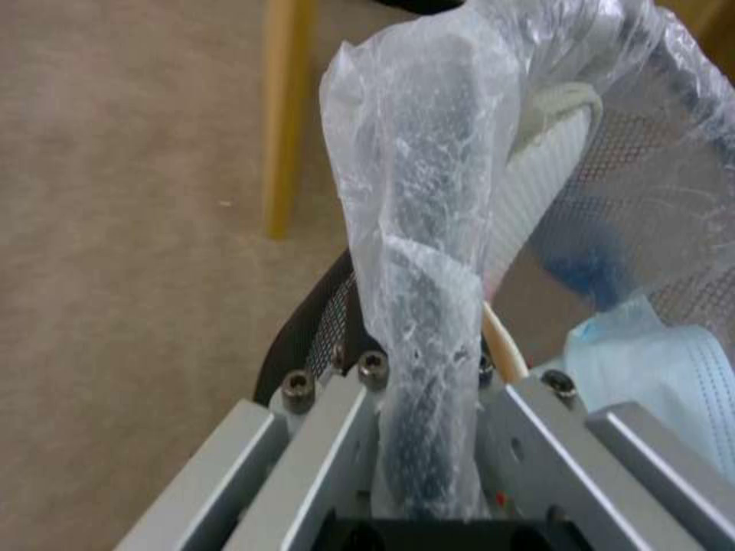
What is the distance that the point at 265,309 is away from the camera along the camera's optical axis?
44.6cm

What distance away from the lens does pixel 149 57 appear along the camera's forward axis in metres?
0.60

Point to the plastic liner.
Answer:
[429,252]

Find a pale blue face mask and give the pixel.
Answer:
(658, 383)

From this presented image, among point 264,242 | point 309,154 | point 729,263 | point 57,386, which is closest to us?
point 729,263

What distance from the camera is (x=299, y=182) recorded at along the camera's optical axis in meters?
0.57

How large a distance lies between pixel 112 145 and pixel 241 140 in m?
0.17

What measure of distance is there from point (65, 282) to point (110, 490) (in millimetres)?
185

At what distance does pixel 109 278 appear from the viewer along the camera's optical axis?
16.19 inches

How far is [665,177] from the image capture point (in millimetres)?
170

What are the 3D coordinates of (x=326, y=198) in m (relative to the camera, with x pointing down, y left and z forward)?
(-0.088, 0.059, 0.558)

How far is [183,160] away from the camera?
0.52 meters

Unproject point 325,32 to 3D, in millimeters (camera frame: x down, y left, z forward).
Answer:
(-390, 86, 790)

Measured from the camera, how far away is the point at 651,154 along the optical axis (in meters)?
0.17

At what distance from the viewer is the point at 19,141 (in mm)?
463

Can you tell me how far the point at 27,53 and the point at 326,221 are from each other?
1.549 feet

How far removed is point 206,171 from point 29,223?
200mm

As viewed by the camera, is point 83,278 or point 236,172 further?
point 236,172

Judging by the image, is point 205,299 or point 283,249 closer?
point 205,299
